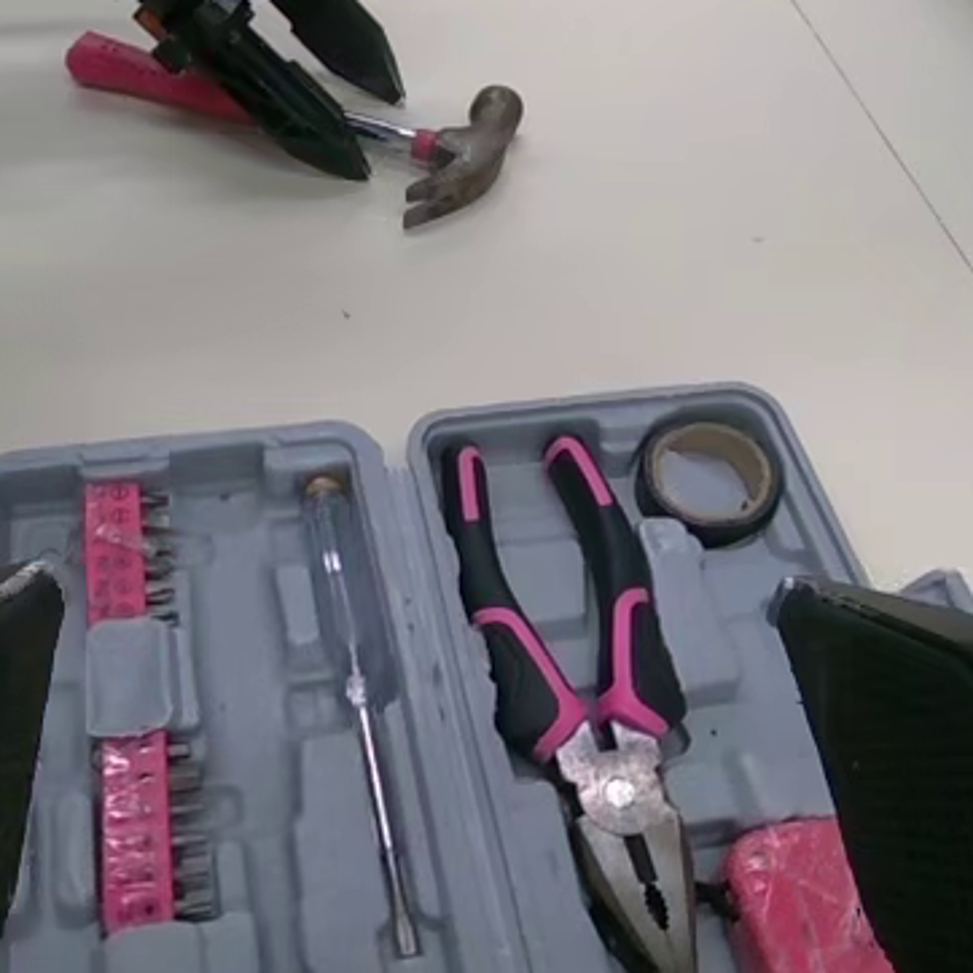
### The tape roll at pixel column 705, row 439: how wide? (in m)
I'd say 0.043 meters.

